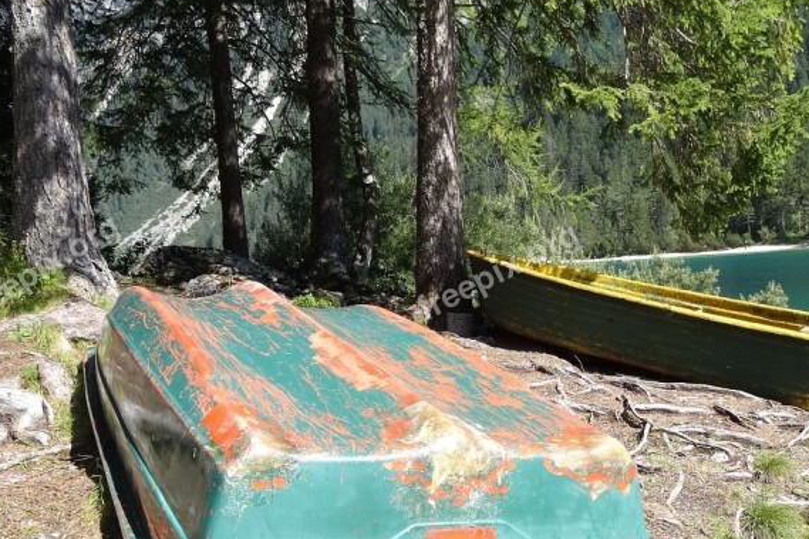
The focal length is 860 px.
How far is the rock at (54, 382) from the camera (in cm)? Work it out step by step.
Edge pixels: (48, 358), (61, 402)
Real span ≈ 30.3 cm
Span in the image = √((61 − 48)² + (402 − 358)²) = 46 px
Distance from the camera = focal length × real span ÷ span in the image = 860 × 30.3 ÷ 46 = 566.5 cm
